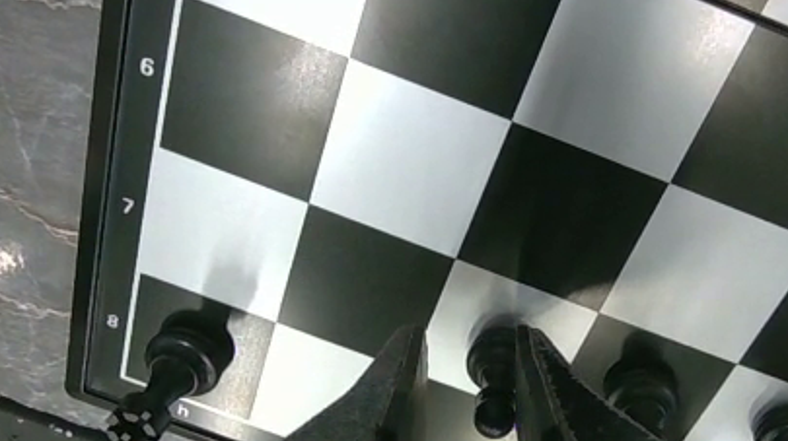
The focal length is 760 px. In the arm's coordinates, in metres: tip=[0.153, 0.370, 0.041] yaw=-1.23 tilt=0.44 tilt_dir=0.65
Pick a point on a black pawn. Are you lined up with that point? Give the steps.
Black pawn: at (491, 375)
Where the gripper would land: (475, 314)
Error right in the picture ≈ 0.005 m
Error up in the picture ≈ -0.011 m
Picture right, in the arm's axes = (cos(yaw), sin(yaw)) = (cos(-1.23), sin(-1.23)) = (0.334, -0.942)
Picture up, in the arm's axes = (-sin(yaw), cos(yaw)) = (0.942, 0.334)
Move = error right * picture right + error up * picture up = 0.005 * (0.334, -0.942) + (-0.011) * (0.942, 0.334) = (-0.009, -0.008) m
Target = tip + move = (0.153, 0.370) + (-0.009, -0.008) = (0.144, 0.362) m
Length of the move = sqrt((-0.009)^2 + (-0.008)^2) = 0.012 m
Lined up (within 0.02 m)? 0.012 < 0.02, so yes
